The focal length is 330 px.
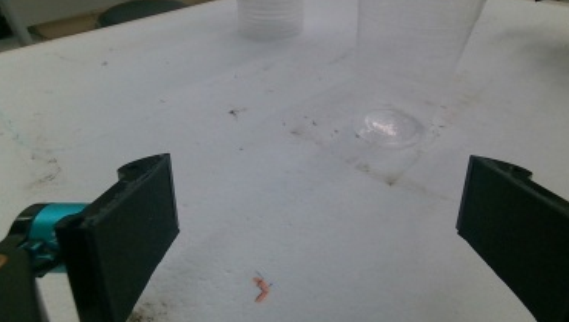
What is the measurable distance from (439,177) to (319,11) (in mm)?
344

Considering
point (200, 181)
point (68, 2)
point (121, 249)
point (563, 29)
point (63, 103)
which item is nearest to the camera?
point (121, 249)

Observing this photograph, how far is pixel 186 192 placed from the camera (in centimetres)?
17.8

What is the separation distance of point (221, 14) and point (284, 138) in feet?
0.979

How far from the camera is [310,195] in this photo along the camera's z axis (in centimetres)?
17.6

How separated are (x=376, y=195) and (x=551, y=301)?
0.110 m

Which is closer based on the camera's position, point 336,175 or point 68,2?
point 336,175

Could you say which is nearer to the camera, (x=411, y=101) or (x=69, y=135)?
(x=411, y=101)

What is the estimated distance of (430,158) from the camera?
0.202 meters

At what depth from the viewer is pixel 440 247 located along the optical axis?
0.492 ft

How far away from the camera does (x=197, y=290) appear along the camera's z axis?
5.23 inches

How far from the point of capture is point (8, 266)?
0.060 meters

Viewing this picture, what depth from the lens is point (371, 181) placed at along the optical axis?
7.28 inches

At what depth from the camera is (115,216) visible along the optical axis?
0.226 feet

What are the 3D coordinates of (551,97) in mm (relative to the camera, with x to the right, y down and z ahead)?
(214, -51, 264)

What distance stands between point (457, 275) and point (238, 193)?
11.0cm

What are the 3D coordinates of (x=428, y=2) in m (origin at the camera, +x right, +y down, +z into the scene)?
(0.065, -0.072, 0.151)
